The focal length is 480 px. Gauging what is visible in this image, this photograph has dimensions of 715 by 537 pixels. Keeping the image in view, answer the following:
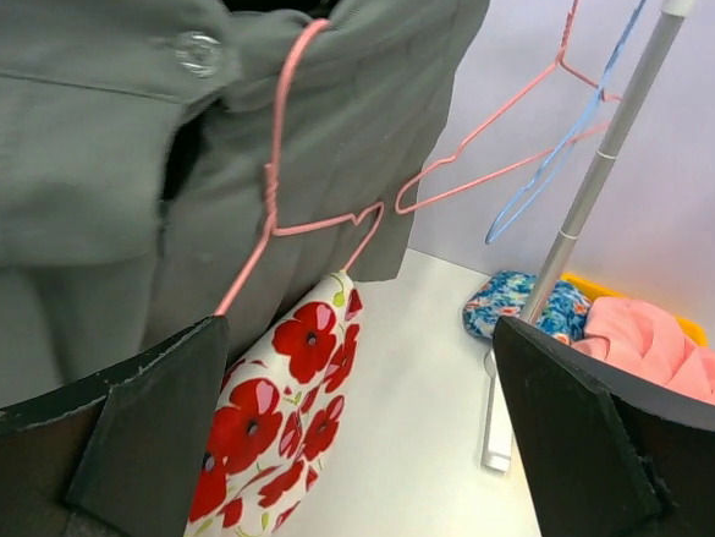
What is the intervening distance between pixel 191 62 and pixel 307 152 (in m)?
0.076

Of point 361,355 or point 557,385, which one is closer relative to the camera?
point 557,385

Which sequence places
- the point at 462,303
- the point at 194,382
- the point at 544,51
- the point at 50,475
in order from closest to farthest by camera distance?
the point at 50,475 < the point at 194,382 < the point at 544,51 < the point at 462,303

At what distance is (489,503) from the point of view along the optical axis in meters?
0.561

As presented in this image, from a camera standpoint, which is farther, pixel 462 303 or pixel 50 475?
pixel 462 303

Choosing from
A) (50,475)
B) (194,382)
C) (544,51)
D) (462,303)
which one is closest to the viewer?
(50,475)

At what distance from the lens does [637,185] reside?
2.412ft

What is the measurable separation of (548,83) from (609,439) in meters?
0.725

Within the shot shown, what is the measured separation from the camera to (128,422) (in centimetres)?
8.8

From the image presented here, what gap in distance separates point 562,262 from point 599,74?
0.291m

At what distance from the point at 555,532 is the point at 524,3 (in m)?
0.714

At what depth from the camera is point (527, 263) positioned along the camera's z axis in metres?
0.873

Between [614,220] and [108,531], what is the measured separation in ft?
2.778

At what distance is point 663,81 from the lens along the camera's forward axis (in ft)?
2.126

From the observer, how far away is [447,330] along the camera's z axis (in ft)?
2.552

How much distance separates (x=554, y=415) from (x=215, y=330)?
0.301 feet

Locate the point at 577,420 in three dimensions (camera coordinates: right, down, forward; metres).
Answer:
(0.042, 0.029, 0.091)

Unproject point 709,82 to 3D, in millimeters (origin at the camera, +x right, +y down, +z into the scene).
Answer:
(476, -251, 632)

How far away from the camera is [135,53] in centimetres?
15.8

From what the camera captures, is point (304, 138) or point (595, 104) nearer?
point (304, 138)

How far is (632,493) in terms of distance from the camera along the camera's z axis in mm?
73

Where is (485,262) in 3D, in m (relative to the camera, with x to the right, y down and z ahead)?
(0.242, -0.011, 0.901)

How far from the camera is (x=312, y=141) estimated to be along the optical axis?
0.751 ft
